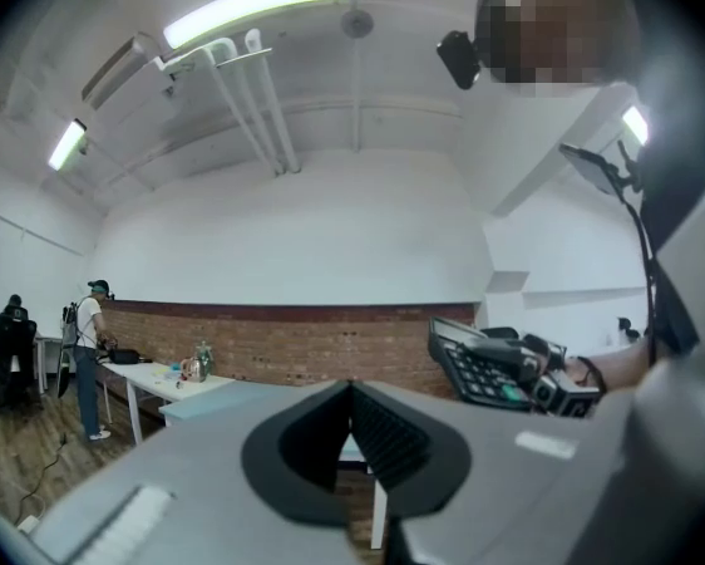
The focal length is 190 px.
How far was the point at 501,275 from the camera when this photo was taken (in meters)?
1.25

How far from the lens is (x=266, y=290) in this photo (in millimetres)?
1439

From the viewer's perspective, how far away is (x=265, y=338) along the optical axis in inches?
58.25

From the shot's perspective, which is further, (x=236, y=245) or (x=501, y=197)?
(x=236, y=245)

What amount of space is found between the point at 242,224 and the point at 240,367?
1.31 meters

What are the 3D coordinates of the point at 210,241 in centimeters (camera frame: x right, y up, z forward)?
(-137.8, 41.2, 157.5)

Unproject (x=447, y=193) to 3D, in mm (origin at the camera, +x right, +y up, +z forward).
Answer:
(910, 857, 1653)

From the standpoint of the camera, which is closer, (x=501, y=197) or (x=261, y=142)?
(x=501, y=197)

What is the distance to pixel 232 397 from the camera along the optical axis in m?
1.01

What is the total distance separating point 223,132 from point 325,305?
2045 mm

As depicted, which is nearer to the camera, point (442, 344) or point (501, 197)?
point (442, 344)

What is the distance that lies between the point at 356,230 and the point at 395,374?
121.2cm

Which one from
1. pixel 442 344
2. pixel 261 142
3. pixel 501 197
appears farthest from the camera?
pixel 261 142

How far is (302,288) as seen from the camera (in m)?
1.44

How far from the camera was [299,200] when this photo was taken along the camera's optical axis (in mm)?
1649

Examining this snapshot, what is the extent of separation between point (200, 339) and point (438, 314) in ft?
7.21

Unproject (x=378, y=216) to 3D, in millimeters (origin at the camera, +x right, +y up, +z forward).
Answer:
(221, 565, 1586)

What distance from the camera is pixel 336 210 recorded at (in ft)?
5.28

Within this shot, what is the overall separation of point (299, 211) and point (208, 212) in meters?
1.04

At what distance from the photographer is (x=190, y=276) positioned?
1.49 metres

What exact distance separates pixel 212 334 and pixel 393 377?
65.14 inches

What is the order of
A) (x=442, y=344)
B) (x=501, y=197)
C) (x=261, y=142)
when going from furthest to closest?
(x=261, y=142)
(x=501, y=197)
(x=442, y=344)

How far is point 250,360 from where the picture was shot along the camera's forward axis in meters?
1.43
